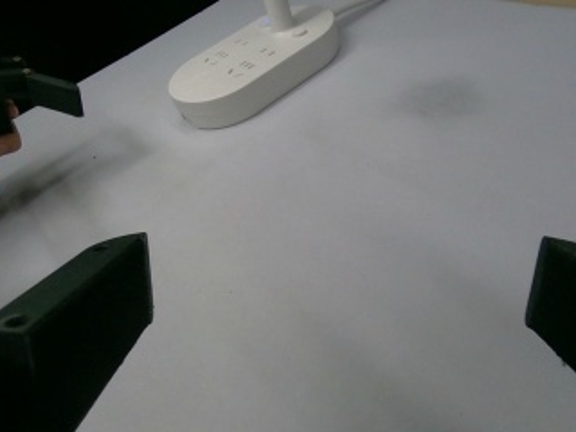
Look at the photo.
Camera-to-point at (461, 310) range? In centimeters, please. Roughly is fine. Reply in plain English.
Depth: 19 centimetres.
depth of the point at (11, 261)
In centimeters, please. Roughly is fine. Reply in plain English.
31 centimetres from the camera.
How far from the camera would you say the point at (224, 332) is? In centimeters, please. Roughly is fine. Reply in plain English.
Somewhere near 22 centimetres.
